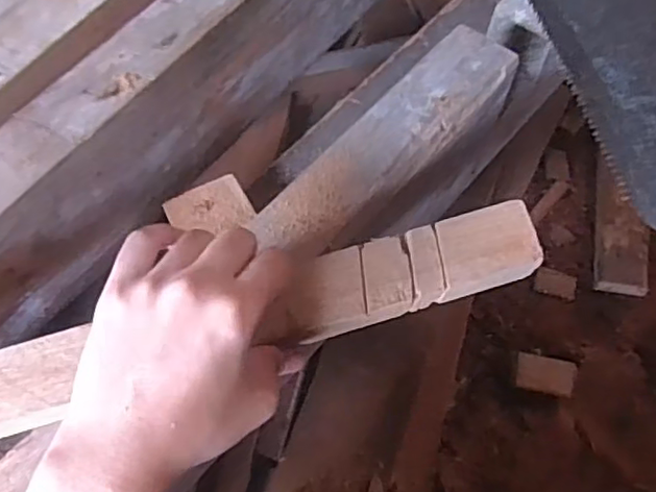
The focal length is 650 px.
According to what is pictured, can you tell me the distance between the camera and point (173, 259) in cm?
28.6

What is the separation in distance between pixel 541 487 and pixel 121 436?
0.58 metres

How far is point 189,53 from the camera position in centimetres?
45.2

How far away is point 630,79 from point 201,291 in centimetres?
22.2

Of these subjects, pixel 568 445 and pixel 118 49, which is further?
pixel 568 445

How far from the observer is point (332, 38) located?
2.050ft

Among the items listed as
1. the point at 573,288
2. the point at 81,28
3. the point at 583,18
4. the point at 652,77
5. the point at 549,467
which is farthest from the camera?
the point at 573,288

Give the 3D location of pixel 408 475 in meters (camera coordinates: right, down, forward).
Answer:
(0.083, 0.239, 0.678)

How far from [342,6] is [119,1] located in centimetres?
21.8

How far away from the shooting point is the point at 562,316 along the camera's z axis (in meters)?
0.78

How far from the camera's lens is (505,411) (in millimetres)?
729

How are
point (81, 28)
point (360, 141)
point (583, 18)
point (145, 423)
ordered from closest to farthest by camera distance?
1. point (145, 423)
2. point (583, 18)
3. point (360, 141)
4. point (81, 28)

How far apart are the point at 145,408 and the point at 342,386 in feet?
1.49

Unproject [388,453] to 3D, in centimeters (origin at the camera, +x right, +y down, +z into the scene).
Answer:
(6.3, 21.7, 68.0)

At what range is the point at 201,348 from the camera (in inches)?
10.17

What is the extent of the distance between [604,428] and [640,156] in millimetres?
501

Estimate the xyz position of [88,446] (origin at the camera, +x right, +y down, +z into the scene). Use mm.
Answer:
(-94, 79, 250)

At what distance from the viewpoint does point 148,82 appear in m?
0.43

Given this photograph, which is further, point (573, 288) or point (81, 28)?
point (573, 288)

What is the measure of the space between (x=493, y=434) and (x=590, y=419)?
0.353 ft

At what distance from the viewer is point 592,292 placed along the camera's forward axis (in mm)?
794

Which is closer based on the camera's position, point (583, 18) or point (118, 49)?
point (583, 18)

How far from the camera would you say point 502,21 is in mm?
512
